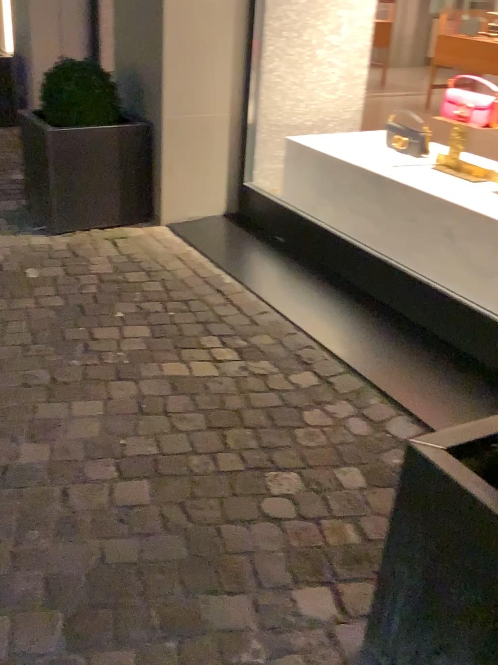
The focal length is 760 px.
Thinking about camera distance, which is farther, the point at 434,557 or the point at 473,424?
the point at 473,424

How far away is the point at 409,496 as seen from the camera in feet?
4.57

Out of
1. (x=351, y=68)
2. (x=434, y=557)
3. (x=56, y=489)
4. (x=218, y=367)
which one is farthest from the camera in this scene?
(x=351, y=68)

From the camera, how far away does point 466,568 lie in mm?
1300

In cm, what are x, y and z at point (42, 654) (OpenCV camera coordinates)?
(-40, 63, 150)

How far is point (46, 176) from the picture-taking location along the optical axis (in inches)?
142

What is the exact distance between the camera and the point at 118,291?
10.4 ft

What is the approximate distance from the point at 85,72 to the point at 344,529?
110 inches

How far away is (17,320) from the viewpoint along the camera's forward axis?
283 centimetres

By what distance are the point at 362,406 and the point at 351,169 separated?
54.1 inches

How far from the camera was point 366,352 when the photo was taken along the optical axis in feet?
9.03

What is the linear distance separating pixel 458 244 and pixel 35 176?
2018mm

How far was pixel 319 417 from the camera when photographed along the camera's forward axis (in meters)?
2.39

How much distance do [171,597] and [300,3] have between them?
3115 millimetres

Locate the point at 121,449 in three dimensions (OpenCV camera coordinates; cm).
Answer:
(-36, 33, 214)

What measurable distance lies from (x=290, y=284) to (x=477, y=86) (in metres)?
1.19

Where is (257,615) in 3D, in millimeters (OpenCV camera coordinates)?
(19, 605, 1647)

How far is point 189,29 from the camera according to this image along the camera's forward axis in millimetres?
3597

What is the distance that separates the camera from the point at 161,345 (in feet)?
8.99

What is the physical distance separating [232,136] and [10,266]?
136cm

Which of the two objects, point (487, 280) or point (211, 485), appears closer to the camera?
point (211, 485)

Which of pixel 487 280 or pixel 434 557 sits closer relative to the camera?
pixel 434 557

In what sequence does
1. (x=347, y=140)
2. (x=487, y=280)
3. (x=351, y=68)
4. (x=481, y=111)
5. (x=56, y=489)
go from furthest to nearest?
(x=351, y=68)
(x=347, y=140)
(x=481, y=111)
(x=487, y=280)
(x=56, y=489)
